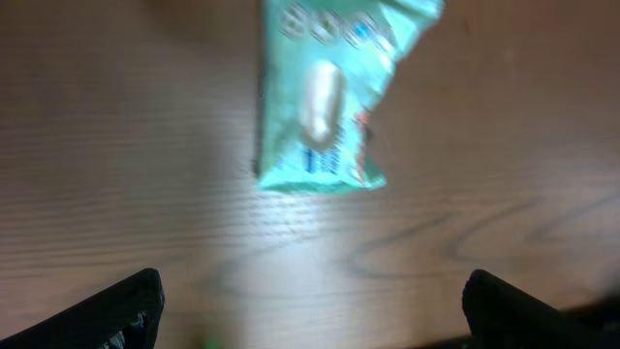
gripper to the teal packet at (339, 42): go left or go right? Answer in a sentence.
Relative to my fingers, the teal packet at (339, 42) is on my right.
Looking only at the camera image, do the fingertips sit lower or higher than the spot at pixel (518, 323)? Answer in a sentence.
In the camera image, the fingertips appear higher than the spot at pixel (518, 323).
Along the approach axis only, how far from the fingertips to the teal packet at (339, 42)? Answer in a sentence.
Measured along the approach axis, the fingertips are short of the teal packet at (339, 42) by 3.1 inches.
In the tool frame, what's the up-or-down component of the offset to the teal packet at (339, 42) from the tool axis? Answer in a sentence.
Seen from the wrist camera, the teal packet at (339, 42) sits off the gripper axis vertically, at 2.5 inches up.
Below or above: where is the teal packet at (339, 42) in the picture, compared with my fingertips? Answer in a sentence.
In the picture, the teal packet at (339, 42) is above the fingertips.
